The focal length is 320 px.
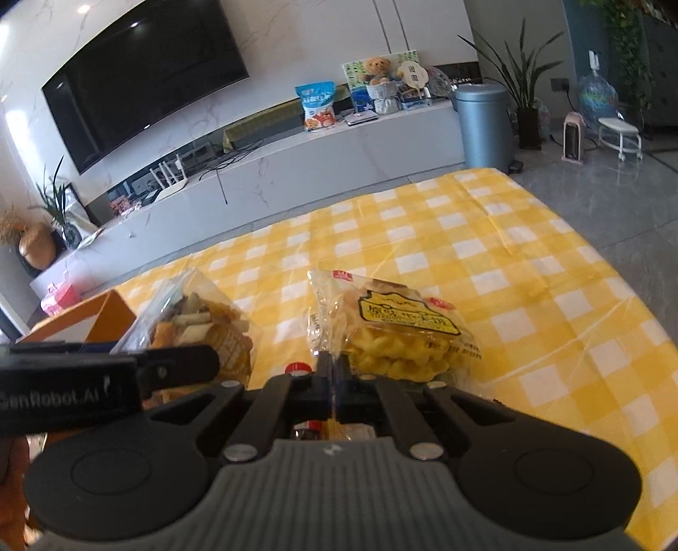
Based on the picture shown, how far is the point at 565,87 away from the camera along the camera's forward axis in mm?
1294

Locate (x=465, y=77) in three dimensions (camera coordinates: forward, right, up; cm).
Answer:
(133.2, 70.2, 111.5)

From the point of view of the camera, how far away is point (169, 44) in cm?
103.8

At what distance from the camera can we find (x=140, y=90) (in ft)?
3.811

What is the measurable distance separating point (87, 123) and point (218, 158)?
0.862 metres

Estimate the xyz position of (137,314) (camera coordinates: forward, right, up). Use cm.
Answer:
(41.2, -29.7, -4.5)

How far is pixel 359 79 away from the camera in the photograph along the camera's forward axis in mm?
1325

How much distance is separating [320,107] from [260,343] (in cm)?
142.1

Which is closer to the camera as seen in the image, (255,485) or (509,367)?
(255,485)

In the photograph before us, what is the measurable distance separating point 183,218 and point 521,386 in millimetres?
1633

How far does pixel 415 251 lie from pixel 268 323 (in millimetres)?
170

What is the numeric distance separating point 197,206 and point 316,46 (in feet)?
3.273

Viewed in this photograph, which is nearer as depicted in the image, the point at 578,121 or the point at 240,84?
the point at 578,121

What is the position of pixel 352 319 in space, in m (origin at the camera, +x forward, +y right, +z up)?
(0.145, 0.008, -0.016)

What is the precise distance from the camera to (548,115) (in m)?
1.305

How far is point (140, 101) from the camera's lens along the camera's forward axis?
47.28 inches

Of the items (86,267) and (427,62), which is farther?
(86,267)

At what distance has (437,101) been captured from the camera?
1.287m

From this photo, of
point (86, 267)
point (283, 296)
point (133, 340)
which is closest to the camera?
point (133, 340)

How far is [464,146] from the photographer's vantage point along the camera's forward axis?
1.271 metres

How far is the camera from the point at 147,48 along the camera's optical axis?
1019 millimetres

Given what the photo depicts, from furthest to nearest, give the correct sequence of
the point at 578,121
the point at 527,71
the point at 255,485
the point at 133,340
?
the point at 527,71 > the point at 578,121 > the point at 133,340 > the point at 255,485

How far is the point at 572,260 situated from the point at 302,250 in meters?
0.313
